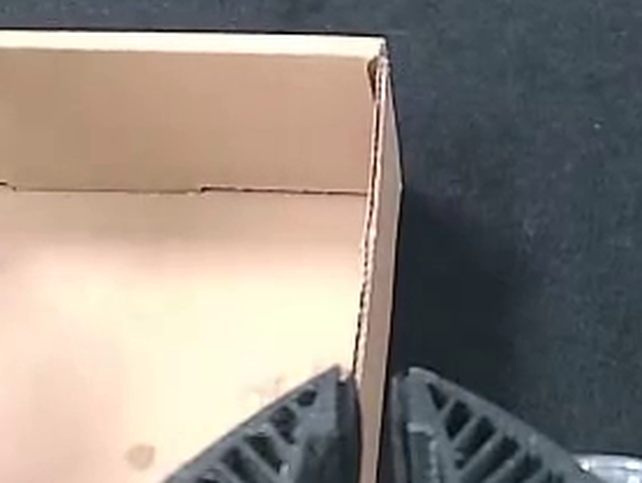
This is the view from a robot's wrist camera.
What distance is pixel (333, 317) from the camera at in millimeters? Digits only.
Answer:
248
between pixel (275, 421) and pixel (546, 197) which is further from camera
Answer:
pixel (546, 197)
Estimate, in the real 3D scene, the distance from pixel (504, 345) to pixel (275, 421). Measure in millimeters. Digits only.
Answer:
118
Determine whether pixel (257, 223) is positioned at a distance of less than 400 mm from the camera.
Answer:
Yes.
depth from camera for pixel (504, 345)
Measure in millimeters. Digits only.
Answer:
232
Pixel (183, 333) — depth in millimeters? Digits only.
Answer:
253
depth from camera for pixel (592, 264)
Measure in millimeters. Digits only.
Answer:
238
